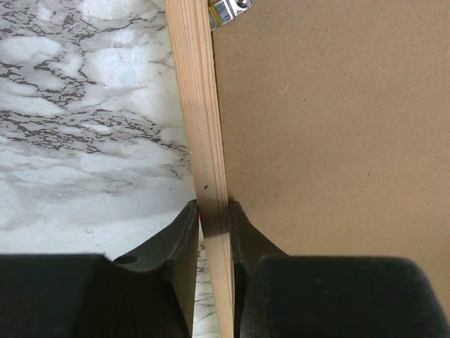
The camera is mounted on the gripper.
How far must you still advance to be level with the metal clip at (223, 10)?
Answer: Roughly 39 mm ahead of the tips.
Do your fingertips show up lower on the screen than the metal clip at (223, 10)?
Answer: Yes.
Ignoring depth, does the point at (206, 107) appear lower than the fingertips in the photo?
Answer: No.
